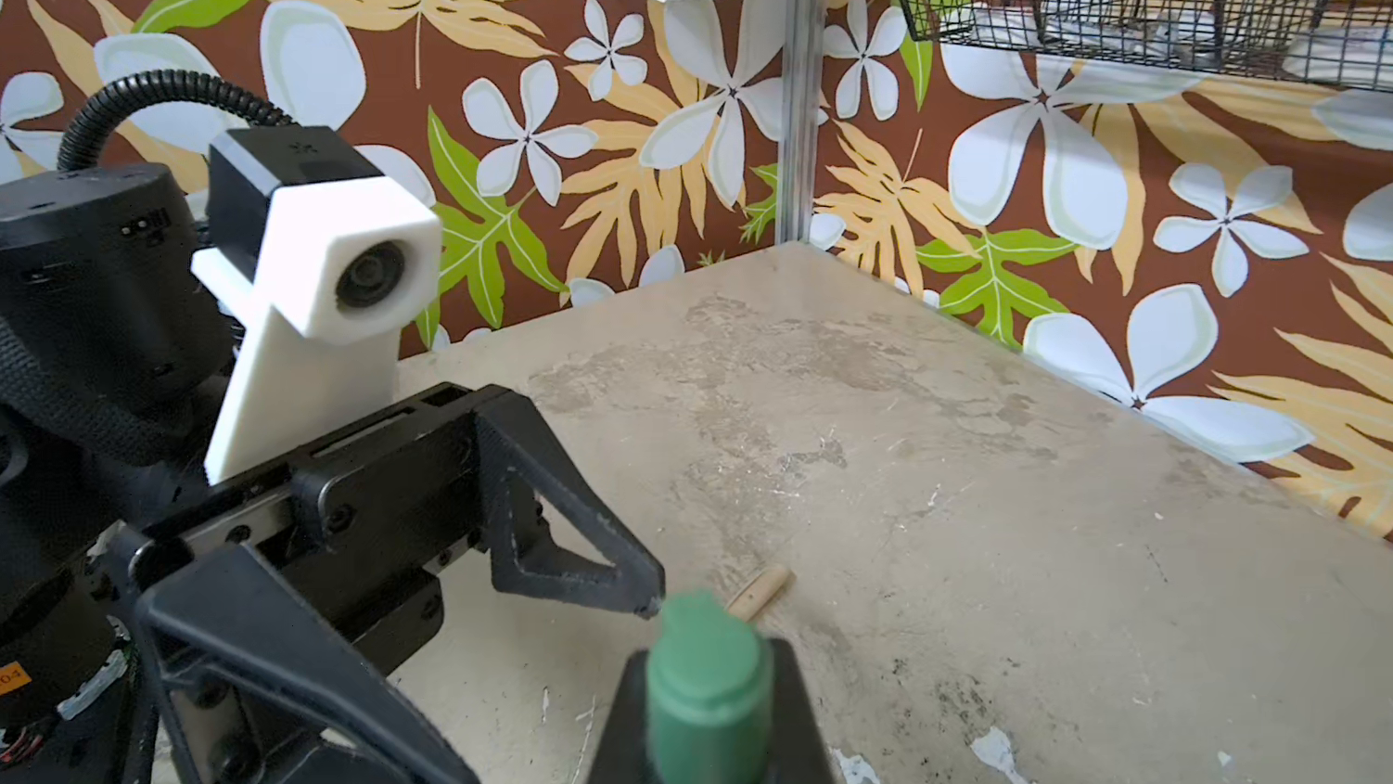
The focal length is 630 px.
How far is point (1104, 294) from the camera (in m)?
0.574
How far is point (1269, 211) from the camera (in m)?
0.456
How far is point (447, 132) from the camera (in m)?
0.634
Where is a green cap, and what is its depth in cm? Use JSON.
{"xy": [707, 660], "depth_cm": 6.3}
